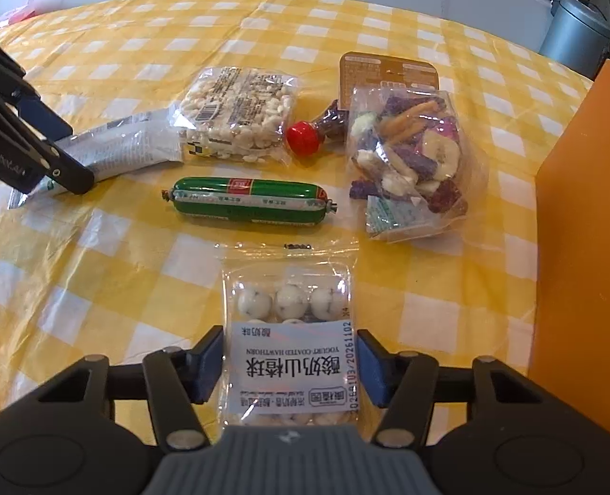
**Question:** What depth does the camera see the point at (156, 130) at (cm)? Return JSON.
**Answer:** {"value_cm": 21.2}

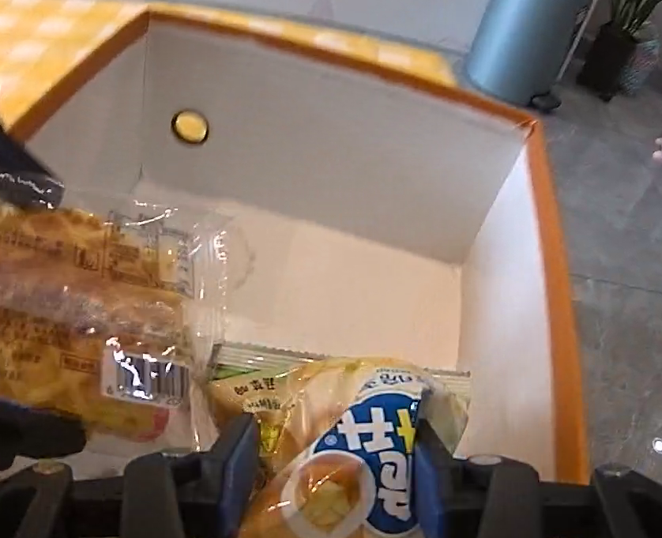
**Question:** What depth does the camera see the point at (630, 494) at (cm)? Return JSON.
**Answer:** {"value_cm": 7.6}

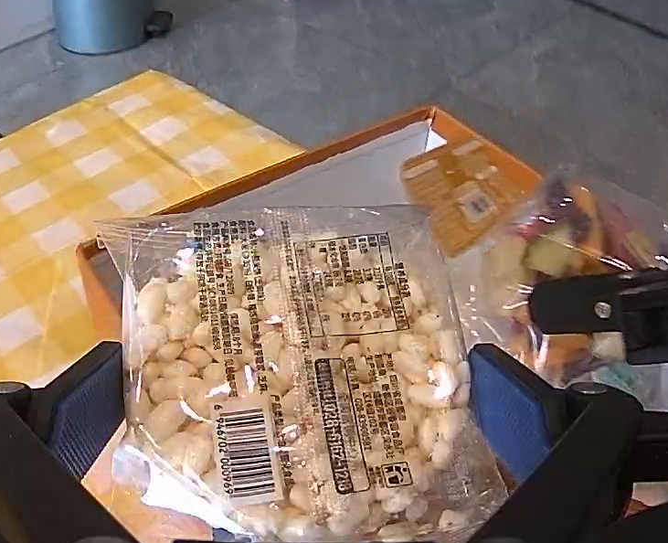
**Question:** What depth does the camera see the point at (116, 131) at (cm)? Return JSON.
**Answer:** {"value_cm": 49.5}

